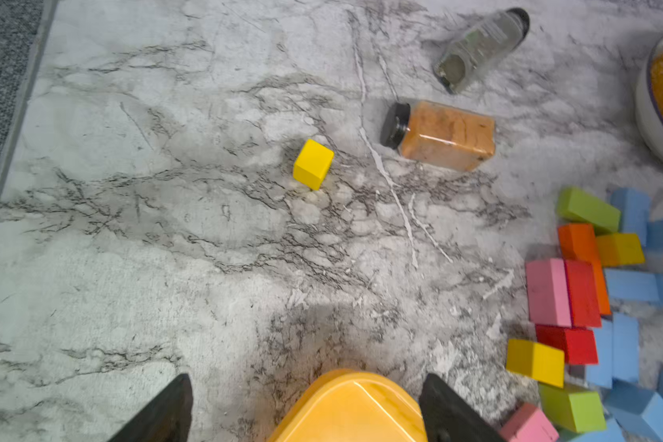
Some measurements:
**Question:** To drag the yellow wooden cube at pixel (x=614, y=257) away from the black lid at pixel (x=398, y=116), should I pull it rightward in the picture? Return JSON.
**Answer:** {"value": "yes"}

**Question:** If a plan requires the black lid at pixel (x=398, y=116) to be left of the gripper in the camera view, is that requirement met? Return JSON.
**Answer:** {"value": "no"}

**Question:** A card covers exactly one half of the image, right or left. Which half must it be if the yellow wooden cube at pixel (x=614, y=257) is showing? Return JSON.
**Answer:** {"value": "left"}

